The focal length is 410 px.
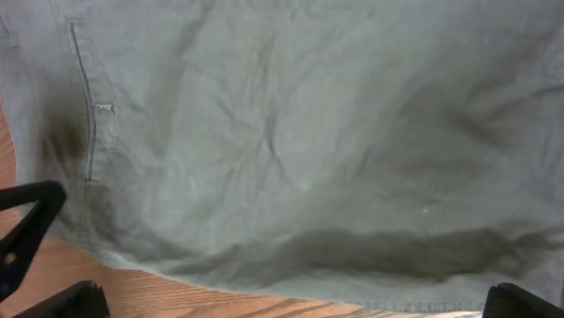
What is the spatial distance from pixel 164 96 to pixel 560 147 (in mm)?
279

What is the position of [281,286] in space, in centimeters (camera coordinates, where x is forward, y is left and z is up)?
(33.3, 0.0, -10.4)

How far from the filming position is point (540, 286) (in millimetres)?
260

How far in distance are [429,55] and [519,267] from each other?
152 mm

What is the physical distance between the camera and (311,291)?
323 mm

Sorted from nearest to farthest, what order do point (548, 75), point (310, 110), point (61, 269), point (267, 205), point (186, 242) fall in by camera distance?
point (548, 75), point (310, 110), point (267, 205), point (186, 242), point (61, 269)

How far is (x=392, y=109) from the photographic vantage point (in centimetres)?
26.2

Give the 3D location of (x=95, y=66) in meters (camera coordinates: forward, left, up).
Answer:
(0.343, 0.156, 0.078)

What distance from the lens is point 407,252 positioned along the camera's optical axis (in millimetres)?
288

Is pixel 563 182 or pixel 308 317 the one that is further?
pixel 308 317

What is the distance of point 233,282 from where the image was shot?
1.145 ft

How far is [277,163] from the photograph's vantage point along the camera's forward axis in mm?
305

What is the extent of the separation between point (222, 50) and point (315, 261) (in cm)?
17.5

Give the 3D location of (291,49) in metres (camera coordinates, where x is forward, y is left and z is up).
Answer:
(0.276, -0.007, 0.075)

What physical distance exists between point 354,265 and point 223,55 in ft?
0.605

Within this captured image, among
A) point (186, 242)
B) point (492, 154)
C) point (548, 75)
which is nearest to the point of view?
point (548, 75)

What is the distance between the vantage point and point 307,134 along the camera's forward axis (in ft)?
0.951

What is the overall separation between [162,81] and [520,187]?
0.874 ft

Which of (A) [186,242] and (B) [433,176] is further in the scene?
(A) [186,242]

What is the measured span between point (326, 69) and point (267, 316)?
8.55 inches

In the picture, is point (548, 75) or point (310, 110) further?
point (310, 110)

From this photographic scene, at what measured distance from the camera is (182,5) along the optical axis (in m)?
0.297

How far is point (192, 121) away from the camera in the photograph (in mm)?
323
